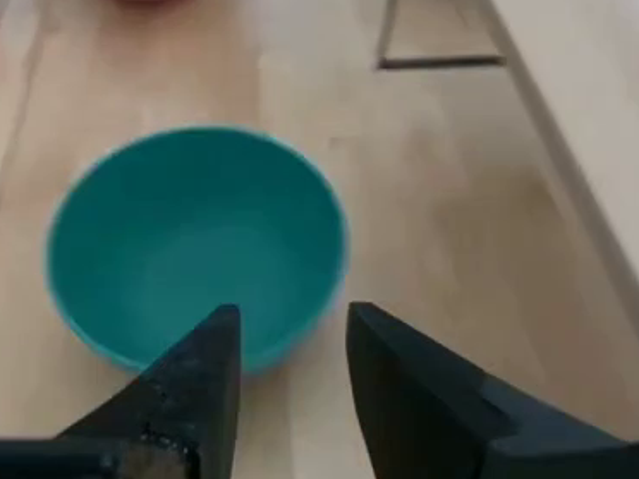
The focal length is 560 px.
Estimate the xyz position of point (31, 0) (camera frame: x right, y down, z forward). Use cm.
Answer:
(-27.6, -23.1, 49.4)

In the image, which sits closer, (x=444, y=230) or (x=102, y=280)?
(x=102, y=280)

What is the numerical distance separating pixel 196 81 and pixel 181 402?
41.2 cm

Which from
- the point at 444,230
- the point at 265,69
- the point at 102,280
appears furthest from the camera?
the point at 265,69

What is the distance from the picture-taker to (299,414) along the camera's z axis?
29.4 cm

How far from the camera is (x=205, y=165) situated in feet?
1.049

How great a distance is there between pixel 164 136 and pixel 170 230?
2.34 inches

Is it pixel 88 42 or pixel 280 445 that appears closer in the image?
pixel 280 445

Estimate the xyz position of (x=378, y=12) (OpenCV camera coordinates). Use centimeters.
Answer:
(5.2, -20.5, 50.8)

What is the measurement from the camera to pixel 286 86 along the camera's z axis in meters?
0.443

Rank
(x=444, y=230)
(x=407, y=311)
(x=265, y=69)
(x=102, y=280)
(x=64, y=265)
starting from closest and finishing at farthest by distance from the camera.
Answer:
(x=64, y=265)
(x=102, y=280)
(x=407, y=311)
(x=444, y=230)
(x=265, y=69)

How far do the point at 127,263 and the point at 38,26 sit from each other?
0.990 ft

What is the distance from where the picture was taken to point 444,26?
1.632 feet

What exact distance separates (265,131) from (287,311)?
16.3 centimetres

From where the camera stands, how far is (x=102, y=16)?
48.5cm

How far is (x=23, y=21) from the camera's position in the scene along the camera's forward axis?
47.4 centimetres

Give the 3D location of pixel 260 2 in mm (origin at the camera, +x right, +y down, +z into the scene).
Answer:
(-56, -221, 509)

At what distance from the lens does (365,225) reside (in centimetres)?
36.8

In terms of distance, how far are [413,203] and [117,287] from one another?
0.199m

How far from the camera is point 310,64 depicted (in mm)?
460

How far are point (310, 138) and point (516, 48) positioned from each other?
7.43 inches

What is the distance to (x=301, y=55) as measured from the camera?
1.527ft

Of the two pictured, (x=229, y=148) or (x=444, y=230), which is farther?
(x=444, y=230)
